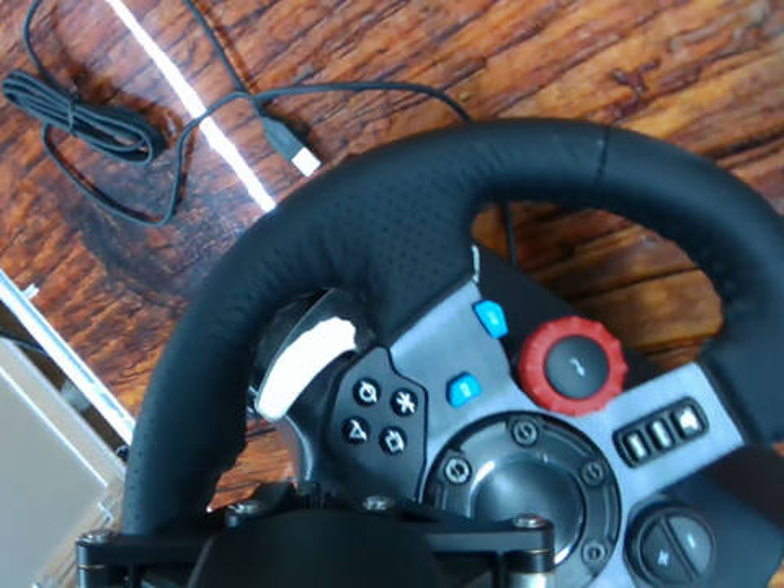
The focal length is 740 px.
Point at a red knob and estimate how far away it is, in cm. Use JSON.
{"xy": [572, 368], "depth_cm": 25.2}
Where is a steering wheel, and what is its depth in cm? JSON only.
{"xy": [366, 236], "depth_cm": 25.0}
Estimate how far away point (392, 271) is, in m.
0.252
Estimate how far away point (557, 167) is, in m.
0.250
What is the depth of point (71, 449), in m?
2.145
